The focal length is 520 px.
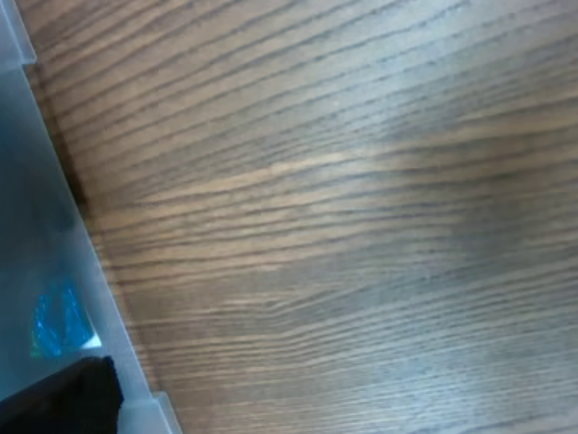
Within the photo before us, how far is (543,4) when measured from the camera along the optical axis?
8.19 inches

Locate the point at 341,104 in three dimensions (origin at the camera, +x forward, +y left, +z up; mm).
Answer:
(249, -26, 54)

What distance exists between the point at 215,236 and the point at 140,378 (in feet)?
0.365

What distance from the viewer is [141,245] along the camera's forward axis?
310 mm

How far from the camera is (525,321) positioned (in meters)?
0.251

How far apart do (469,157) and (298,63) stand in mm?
94

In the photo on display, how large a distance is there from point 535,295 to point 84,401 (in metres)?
0.220

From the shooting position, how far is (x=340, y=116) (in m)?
0.251

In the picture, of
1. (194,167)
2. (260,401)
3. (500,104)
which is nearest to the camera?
(500,104)

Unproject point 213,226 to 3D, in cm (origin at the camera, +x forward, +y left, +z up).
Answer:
(29.1, 4.0, -0.5)

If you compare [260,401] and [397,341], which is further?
[260,401]

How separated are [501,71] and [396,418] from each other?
196mm

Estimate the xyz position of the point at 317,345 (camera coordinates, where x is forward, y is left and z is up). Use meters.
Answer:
(0.293, -0.017, -0.071)

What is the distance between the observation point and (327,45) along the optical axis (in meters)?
0.243

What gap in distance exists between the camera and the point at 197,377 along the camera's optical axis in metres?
0.326

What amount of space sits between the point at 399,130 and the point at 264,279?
0.111 metres

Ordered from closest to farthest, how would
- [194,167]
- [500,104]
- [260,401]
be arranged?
[500,104] → [194,167] → [260,401]

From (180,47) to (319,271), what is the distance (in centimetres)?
13.5

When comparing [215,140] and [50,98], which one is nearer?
[215,140]

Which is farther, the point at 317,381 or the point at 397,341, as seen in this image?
the point at 317,381

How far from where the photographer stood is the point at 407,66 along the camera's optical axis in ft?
0.768

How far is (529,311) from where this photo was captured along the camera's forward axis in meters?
0.249

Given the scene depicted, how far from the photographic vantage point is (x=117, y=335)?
1.077 feet
